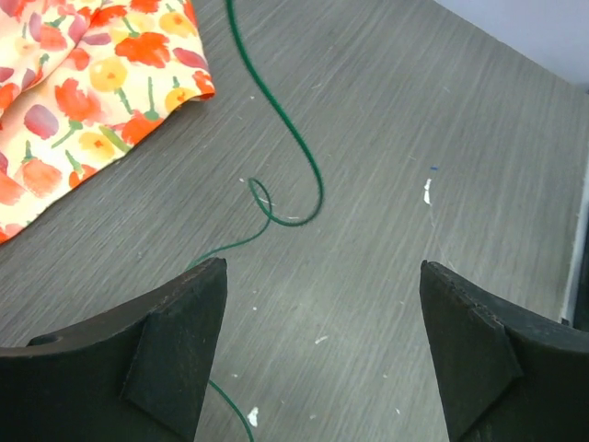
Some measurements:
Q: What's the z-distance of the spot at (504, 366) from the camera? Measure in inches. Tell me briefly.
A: Along the camera's viewing axis, the spot at (504, 366) is 3.0 inches out.
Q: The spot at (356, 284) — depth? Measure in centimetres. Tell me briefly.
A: The spot at (356, 284) has a depth from the camera of 30.0 centimetres.
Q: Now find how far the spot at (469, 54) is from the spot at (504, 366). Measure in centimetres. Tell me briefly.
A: As the crow flies, the spot at (504, 366) to the spot at (469, 54) is 48.0 centimetres.
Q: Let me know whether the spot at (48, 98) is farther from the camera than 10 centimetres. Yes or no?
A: Yes
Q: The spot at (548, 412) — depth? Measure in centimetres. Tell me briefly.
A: From where the picture was taken, the spot at (548, 412) is about 6.0 centimetres away.
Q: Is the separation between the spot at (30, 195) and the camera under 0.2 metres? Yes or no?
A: No
